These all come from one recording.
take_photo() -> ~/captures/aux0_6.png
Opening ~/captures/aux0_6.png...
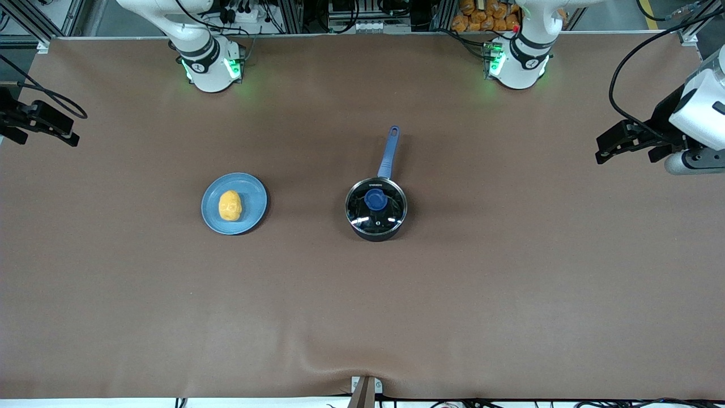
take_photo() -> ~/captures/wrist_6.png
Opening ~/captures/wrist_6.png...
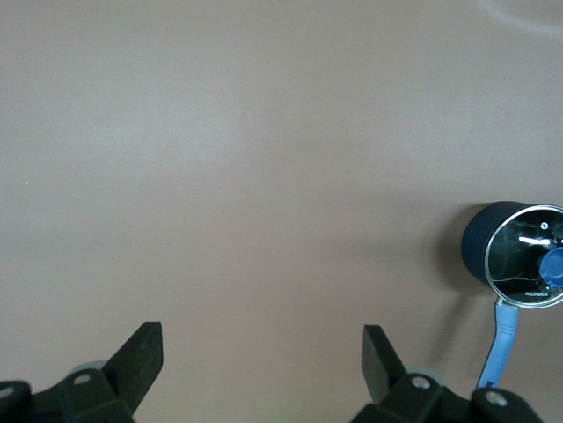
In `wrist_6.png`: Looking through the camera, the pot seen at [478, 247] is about 56.4cm away.
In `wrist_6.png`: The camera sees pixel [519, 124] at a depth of 59.5cm.
